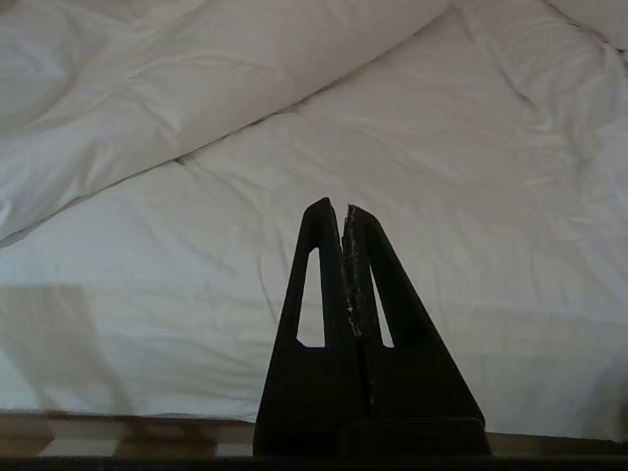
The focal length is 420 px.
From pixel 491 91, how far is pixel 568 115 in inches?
6.19

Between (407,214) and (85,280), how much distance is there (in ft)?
1.115

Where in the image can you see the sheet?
[415,183]

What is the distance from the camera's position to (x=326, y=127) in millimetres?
582

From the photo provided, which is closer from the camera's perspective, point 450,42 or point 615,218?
point 615,218

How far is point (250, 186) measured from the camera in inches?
19.25

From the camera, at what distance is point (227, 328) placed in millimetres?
422

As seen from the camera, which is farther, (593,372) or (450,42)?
(450,42)

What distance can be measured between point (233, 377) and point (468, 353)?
240 mm

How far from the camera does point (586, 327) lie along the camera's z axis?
0.404 meters

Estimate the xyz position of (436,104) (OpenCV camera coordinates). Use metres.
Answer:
(0.181, -0.194, 0.627)

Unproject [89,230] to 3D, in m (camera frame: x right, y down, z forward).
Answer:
(-0.238, -0.005, 0.446)

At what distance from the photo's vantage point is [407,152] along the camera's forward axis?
1.748ft

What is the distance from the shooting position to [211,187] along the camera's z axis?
487 millimetres

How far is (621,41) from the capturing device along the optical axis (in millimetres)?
506

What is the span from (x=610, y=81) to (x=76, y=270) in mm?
630

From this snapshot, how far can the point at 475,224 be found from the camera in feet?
1.447

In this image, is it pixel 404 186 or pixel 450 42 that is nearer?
pixel 404 186
